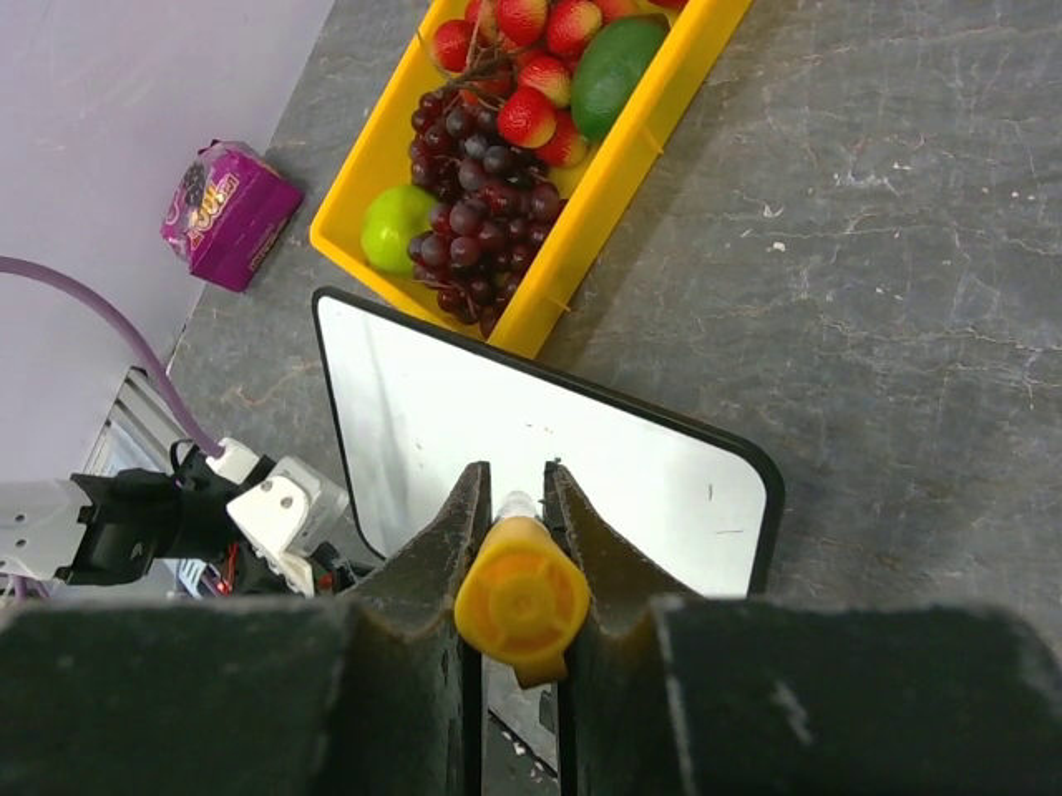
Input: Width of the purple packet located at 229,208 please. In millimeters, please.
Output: 115 mm.
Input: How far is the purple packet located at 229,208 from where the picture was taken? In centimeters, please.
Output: 62.7 cm.
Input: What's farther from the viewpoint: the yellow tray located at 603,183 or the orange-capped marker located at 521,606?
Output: The yellow tray.
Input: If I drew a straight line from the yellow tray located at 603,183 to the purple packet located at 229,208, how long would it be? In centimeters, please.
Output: 40.7 cm.
